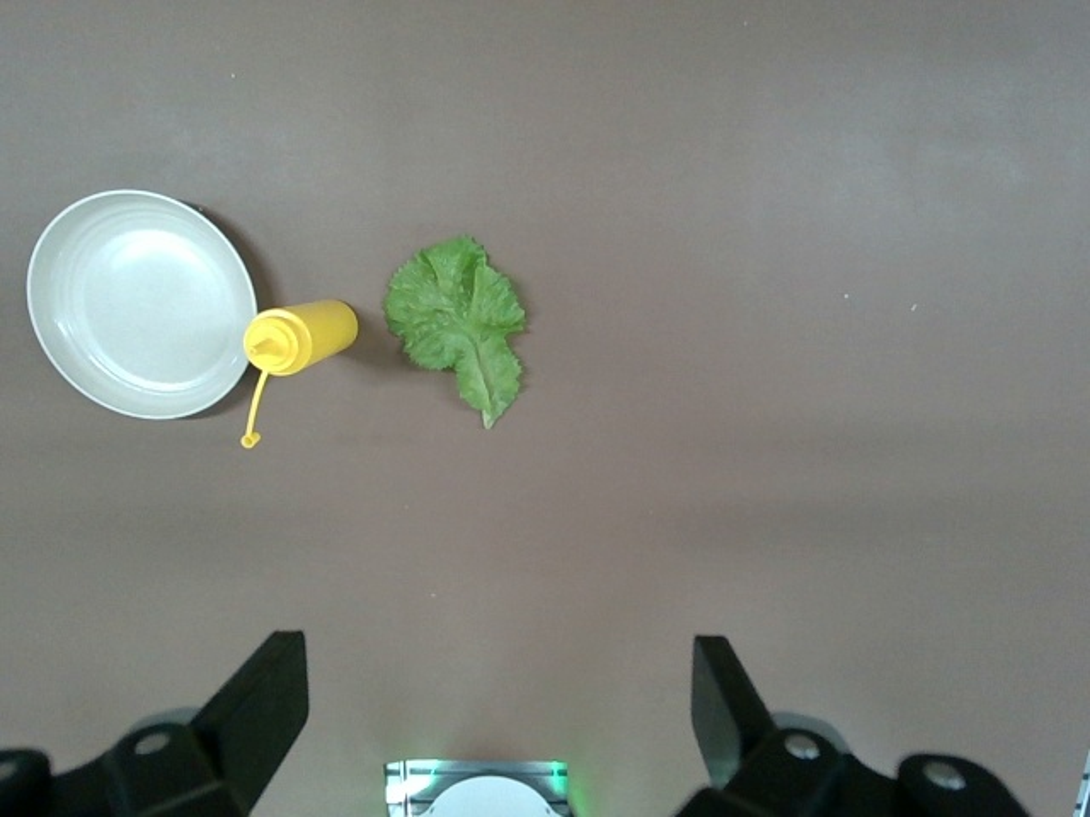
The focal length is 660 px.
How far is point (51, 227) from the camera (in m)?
0.556
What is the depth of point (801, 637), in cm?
67.6
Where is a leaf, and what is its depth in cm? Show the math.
Location: (452, 307)
Edges: (403, 264), (520, 369)
Size in the image = sqrt((520 - 403)^2 + (369 - 264)^2) = 157 px
True size: about 13.9 cm
Depth = focal length * true size / size in the image = 660 * 13.9 / 157 = 58.4 cm
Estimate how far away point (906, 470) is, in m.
0.637
